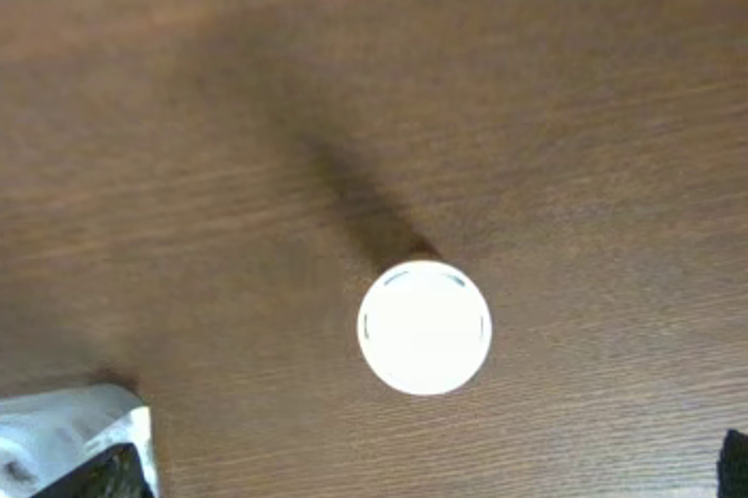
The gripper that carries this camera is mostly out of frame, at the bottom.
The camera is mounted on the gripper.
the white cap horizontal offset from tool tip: 0.4 centimeters to the right
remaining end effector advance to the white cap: 8.1 centimeters
